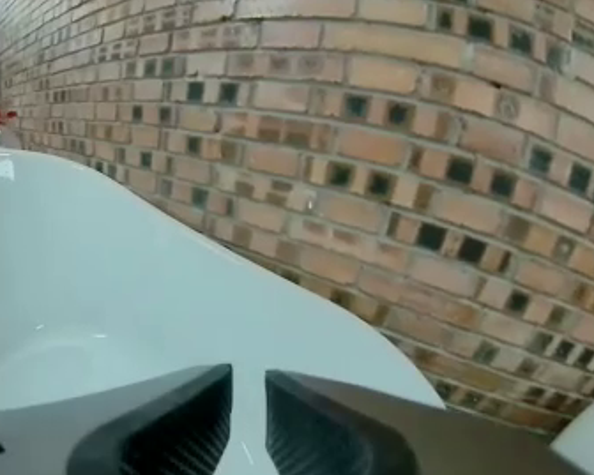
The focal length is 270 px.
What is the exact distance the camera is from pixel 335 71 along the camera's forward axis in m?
0.422

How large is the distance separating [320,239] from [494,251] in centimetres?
30.9

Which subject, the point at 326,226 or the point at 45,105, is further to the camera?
the point at 45,105

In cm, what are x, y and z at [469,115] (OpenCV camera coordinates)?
(27.9, -18.9, 37.9)

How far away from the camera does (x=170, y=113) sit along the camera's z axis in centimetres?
54.7

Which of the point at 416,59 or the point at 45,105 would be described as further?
the point at 45,105

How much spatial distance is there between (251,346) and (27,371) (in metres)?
0.657

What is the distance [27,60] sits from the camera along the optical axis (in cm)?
70.3

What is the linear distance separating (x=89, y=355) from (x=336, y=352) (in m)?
0.671

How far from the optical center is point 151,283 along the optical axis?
0.606m

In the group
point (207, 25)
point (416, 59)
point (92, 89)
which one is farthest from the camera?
point (92, 89)

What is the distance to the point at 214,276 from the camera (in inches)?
21.96

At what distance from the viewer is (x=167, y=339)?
599 millimetres

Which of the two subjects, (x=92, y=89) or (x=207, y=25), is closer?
(x=207, y=25)

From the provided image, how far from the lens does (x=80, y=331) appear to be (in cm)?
61.5

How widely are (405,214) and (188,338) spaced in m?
0.541

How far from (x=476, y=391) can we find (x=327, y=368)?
1.106 feet

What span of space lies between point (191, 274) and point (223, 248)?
0.331ft

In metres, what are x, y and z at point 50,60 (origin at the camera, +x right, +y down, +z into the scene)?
(-0.918, -0.703, 0.645)

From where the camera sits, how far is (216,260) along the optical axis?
0.556m

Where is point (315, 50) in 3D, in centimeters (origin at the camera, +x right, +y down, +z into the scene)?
(4.3, -32.9, 42.0)

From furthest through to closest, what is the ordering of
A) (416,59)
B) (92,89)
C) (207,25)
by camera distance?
(92,89)
(207,25)
(416,59)

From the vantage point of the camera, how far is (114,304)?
2.084ft
